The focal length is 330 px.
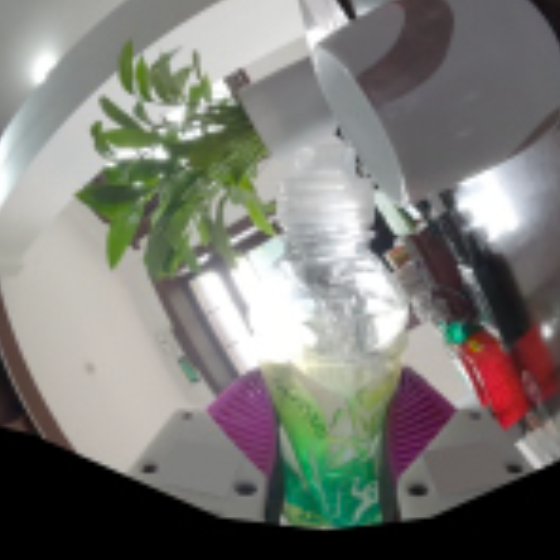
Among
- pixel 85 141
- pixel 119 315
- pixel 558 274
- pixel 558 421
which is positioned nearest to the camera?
pixel 558 274

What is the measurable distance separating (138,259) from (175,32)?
3.26 meters

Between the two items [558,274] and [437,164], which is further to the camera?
[558,274]

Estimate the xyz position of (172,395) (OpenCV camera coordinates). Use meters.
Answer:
(-1.309, 1.401, 3.634)

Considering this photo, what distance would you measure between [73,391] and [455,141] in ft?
10.03

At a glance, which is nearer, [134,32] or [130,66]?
[130,66]

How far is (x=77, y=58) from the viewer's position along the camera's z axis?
0.95 m

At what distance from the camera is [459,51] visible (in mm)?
99

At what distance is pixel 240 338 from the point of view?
4.08 meters

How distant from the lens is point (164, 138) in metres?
0.54

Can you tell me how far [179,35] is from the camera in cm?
89.5

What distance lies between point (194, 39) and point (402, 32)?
119.0 centimetres

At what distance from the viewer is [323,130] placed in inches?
20.60

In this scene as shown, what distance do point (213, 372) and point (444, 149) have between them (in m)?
4.00

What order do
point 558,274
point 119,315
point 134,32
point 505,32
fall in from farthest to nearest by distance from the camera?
point 119,315
point 134,32
point 558,274
point 505,32

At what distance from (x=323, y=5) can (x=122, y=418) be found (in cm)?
333.9

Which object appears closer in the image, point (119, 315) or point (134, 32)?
point (134, 32)

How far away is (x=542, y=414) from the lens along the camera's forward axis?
0.33 m

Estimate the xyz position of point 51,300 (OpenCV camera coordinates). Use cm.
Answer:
(-213.4, 28.9, 248.6)

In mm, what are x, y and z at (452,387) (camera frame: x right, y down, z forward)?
(1824, 1265, 3159)

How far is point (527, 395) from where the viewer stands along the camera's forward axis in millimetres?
364

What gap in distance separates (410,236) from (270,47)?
47.07 inches

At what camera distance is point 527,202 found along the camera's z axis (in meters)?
0.18
